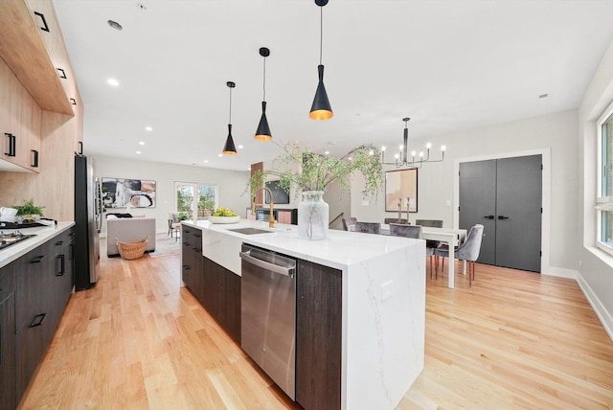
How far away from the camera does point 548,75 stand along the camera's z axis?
8.71ft

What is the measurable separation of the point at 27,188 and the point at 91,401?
8.67 feet

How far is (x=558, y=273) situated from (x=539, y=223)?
0.78m

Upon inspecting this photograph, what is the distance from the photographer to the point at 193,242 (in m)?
2.72

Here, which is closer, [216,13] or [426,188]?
[216,13]

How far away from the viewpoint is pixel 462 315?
2408mm

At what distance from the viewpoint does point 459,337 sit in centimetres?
201

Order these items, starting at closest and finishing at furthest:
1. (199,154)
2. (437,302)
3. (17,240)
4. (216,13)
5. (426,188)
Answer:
1. (17,240)
2. (216,13)
3. (437,302)
4. (426,188)
5. (199,154)

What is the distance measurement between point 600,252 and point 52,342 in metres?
5.33

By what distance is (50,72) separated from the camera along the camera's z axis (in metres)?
2.01

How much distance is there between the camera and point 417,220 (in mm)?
4473

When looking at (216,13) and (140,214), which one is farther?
(140,214)

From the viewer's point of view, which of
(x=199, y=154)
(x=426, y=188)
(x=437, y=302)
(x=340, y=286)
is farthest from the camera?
(x=199, y=154)

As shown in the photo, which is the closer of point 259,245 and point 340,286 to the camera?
point 340,286

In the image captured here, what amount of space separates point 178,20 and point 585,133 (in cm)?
474

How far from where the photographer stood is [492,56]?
2330mm

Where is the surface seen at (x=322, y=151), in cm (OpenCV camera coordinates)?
(42, -142, 648)

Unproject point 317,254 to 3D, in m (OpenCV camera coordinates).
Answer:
(0.05, 0.24, 1.17)

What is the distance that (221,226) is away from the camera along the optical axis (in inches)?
104

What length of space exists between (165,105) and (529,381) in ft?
15.9

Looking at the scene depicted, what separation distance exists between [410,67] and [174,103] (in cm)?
319

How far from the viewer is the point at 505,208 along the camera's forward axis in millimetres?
4211

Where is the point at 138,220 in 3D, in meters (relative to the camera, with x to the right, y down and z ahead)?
(-3.50, 0.33, 5.05)
